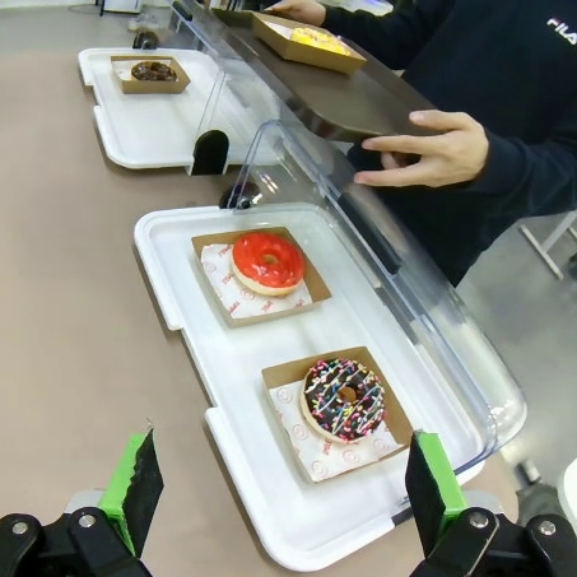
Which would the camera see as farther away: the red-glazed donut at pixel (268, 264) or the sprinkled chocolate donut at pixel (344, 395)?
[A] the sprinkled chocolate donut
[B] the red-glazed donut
[B] the red-glazed donut

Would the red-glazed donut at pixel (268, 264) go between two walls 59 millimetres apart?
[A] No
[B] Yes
[A] No

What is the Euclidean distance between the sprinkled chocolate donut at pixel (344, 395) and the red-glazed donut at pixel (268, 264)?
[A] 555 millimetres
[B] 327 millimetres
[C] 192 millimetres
[C] 192 millimetres

